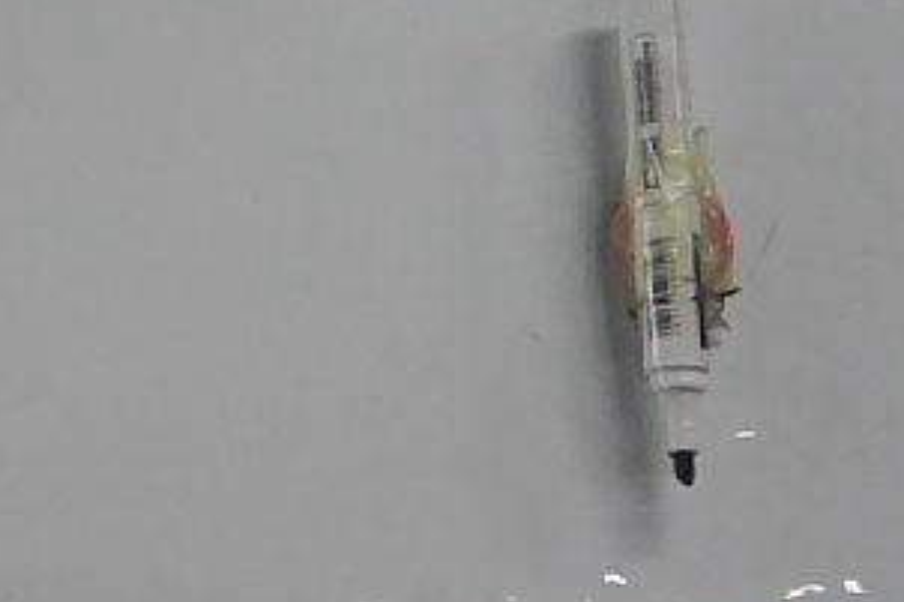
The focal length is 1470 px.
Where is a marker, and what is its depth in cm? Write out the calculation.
Position in the image: (672, 238)
Endpoints: (618, 216), (718, 197)
Span in the image = sqrt((718 - 618)^2 + (216 - 197)^2) = 102 px
Real span ≈ 2.5 cm
Distance = focal length * real span / span in the image = 1470 * 2.5 / 102 = 36.0 cm
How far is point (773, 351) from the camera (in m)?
0.361
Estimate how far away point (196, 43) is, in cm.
38.3
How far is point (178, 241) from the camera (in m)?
0.367
